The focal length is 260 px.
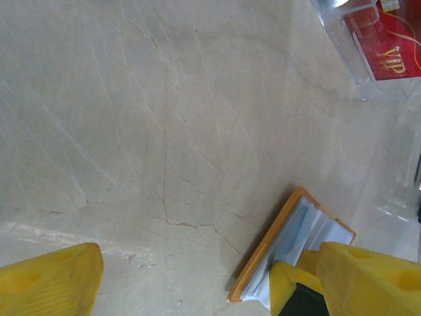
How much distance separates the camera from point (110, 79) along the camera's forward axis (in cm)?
11.0

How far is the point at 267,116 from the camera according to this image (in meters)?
0.169

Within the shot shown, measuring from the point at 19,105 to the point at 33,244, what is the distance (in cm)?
6.2

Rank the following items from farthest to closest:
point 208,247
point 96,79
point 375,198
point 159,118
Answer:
point 375,198 → point 208,247 → point 159,118 → point 96,79

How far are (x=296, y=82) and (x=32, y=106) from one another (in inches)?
5.99

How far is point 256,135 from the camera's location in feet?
0.552

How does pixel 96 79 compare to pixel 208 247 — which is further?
pixel 208 247

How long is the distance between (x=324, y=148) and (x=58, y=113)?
19.5 centimetres

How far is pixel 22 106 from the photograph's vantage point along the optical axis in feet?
0.316

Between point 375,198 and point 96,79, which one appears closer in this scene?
point 96,79

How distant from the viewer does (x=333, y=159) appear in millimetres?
231

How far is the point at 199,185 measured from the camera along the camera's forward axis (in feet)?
0.509

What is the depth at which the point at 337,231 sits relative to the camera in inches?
10.44

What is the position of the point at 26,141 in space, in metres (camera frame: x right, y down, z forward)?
(-0.071, -0.007, 0.100)

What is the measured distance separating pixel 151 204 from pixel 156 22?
0.090 m

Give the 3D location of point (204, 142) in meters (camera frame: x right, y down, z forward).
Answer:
(-0.001, -0.009, 0.147)

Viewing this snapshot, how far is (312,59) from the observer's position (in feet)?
0.574

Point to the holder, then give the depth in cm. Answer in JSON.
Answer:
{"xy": [289, 229], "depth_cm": 21.2}
